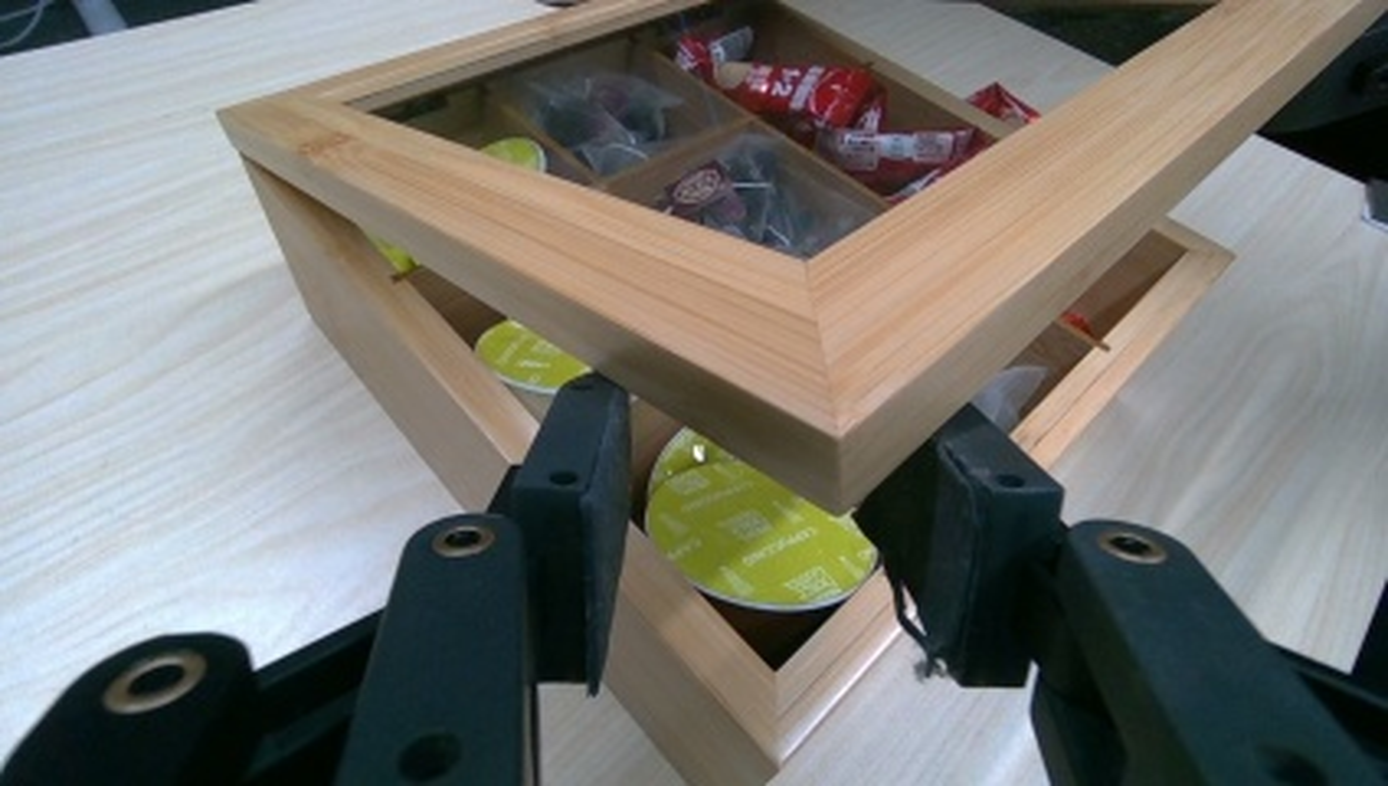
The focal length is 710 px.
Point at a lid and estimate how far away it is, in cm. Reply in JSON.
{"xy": [774, 555], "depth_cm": 15.4}
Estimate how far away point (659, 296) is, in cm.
8.9
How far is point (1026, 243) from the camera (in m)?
0.088
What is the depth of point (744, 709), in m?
0.130
